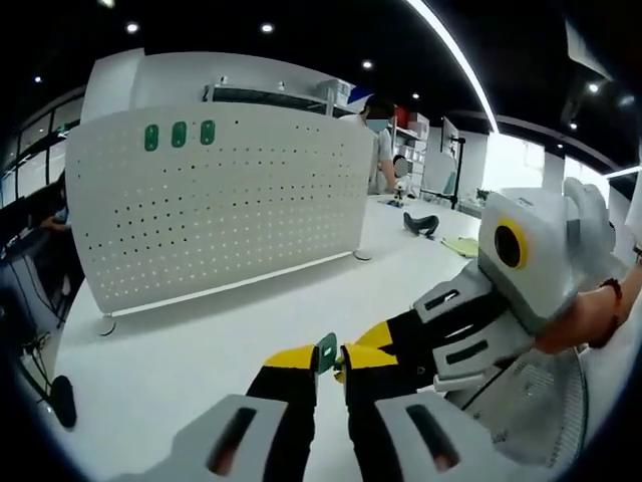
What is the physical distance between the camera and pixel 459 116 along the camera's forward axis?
382.0 centimetres

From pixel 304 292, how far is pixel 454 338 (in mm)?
362

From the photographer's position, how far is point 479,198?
303.5 cm

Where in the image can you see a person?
(378,152)

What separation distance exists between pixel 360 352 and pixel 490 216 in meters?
0.098

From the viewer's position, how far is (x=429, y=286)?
1.618 feet

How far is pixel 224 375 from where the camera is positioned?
0.759 feet

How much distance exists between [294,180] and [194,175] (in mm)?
208

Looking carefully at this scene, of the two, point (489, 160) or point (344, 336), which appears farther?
point (489, 160)

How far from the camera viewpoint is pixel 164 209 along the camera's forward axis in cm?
28.2

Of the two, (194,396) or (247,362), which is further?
(247,362)

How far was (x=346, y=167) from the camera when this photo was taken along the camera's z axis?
0.506 metres

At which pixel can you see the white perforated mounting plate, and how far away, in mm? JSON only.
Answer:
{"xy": [221, 201], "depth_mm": 348}

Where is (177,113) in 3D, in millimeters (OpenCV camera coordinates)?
(-244, -216, 232)

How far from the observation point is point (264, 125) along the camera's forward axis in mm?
340

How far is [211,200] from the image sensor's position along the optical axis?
0.335 meters

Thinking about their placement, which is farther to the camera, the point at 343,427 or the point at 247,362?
the point at 247,362

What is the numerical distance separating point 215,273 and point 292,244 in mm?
189

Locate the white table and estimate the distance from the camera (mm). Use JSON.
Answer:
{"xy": [180, 341], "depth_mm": 262}

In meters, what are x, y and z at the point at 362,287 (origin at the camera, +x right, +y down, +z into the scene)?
(0.083, 0.095, 0.474)
